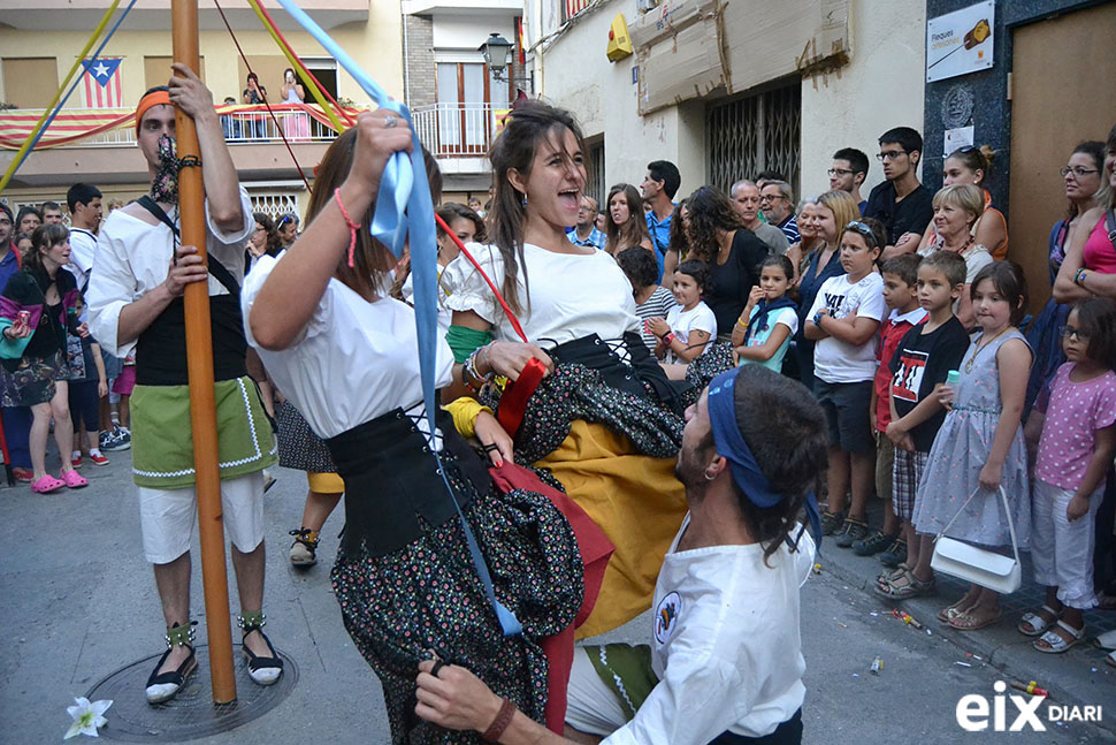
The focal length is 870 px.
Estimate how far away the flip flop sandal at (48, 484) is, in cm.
655.1
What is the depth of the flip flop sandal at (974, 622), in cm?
376.0
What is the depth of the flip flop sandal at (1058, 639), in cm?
352.5
